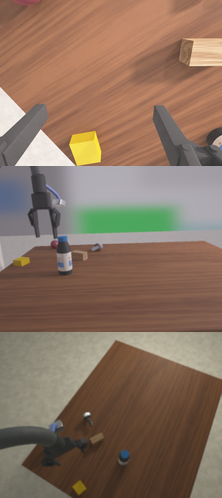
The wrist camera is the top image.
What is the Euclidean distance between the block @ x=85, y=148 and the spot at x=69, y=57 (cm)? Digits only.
13.3
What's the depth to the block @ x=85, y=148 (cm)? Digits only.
23.1
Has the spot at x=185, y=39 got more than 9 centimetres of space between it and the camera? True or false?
True.
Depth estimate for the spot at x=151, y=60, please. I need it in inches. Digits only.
8.2
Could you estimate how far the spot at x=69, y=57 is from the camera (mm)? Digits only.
205
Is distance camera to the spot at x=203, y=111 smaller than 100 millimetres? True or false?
False.
